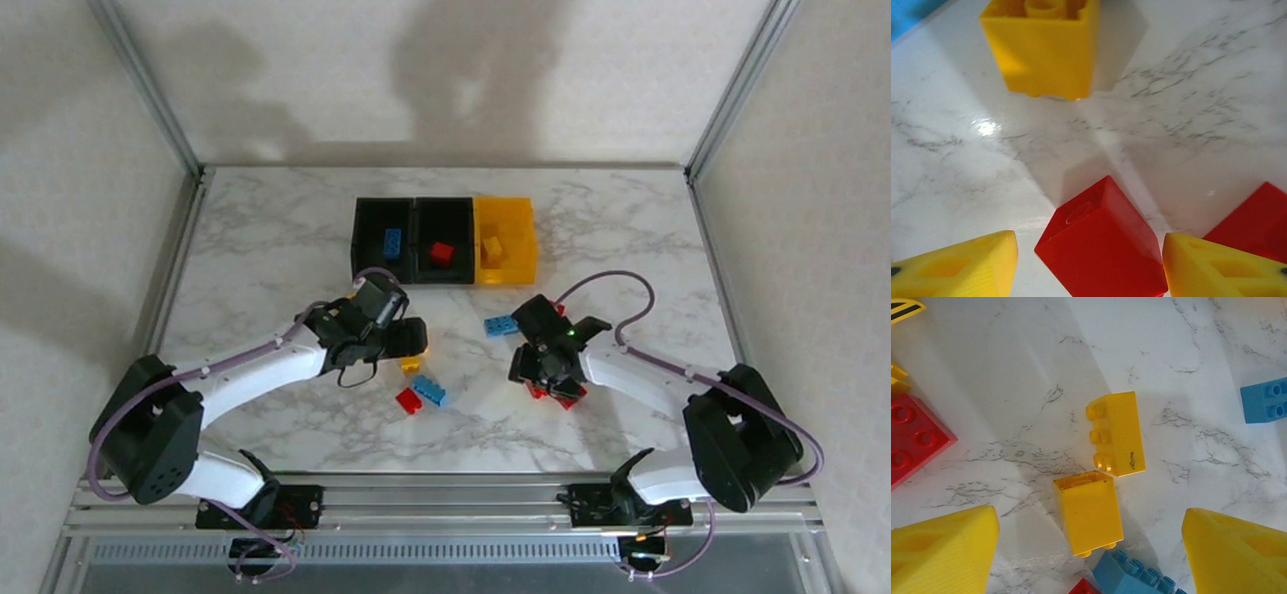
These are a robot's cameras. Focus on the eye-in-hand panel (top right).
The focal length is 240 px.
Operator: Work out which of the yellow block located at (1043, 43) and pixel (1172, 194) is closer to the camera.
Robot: The yellow block located at (1043, 43).
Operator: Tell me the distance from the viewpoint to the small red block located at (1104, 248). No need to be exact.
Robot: 0.09 metres.
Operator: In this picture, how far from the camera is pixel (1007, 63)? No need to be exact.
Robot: 0.08 metres.
